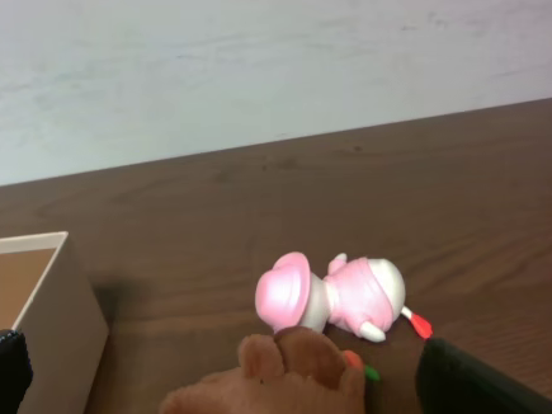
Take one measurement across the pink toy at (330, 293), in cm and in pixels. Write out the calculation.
Actual span ~ 10.1 cm
Opposite edges: (258, 285), (403, 303)
Span in pixels = sqrt((403 - 258)**2 + (303 - 285)**2) = 146 px
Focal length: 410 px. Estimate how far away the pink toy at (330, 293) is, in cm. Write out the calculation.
Depth = focal length * actual span / span in pixels = 410 * 10.1 / 146 = 28.4 cm
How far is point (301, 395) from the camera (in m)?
0.190
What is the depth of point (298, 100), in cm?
59.1
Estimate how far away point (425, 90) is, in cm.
59.1
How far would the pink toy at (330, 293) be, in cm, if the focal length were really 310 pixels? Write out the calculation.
Depth = focal length * actual span / span in pixels = 310 * 10.1 / 146 = 21.4 cm
